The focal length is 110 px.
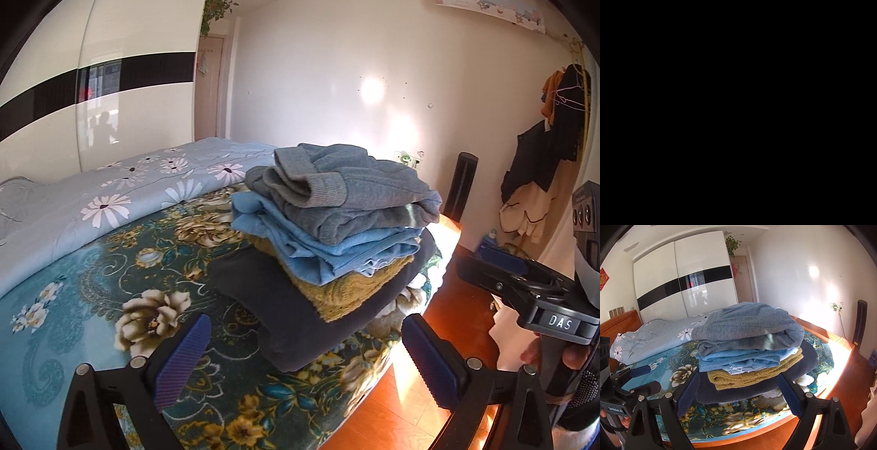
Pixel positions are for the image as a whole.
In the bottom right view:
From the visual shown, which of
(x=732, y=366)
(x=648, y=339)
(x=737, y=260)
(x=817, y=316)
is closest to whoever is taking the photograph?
(x=732, y=366)

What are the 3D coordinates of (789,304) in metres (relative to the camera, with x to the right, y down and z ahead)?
(1.202, -0.906, 2.140)

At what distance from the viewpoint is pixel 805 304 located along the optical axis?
1653 mm

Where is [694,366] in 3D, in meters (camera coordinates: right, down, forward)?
(-0.220, 0.115, 0.504)

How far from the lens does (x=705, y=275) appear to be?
166.4cm

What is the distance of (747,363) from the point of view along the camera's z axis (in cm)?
22.4

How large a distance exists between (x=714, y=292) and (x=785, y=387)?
2.12 metres

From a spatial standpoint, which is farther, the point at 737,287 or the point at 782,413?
the point at 737,287

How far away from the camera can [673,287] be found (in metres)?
1.55

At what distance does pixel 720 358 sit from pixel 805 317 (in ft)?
7.08

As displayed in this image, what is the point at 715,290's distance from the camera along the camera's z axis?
185.9cm

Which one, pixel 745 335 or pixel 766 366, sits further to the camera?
pixel 766 366

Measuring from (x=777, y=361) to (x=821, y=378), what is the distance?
259 millimetres

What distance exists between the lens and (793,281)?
1.70 meters

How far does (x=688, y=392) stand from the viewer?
88 millimetres

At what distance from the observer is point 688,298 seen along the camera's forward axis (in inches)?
69.39

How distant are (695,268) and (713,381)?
2.15 m
